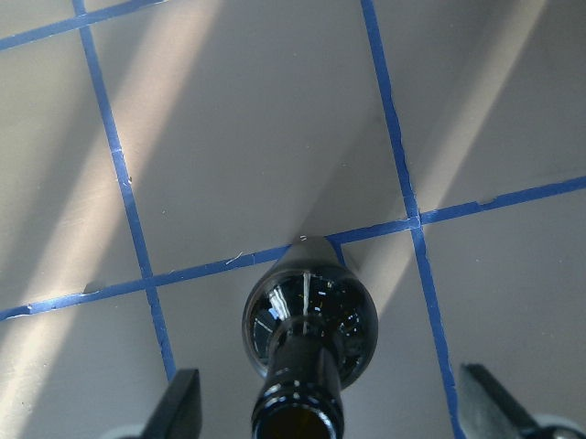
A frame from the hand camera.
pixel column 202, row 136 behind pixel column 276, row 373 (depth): 225 mm
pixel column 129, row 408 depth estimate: 390 mm
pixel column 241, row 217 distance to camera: 371 mm
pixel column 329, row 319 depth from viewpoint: 200 mm
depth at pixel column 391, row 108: 356 mm
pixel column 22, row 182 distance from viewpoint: 383 mm
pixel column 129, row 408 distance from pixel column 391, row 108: 358 mm
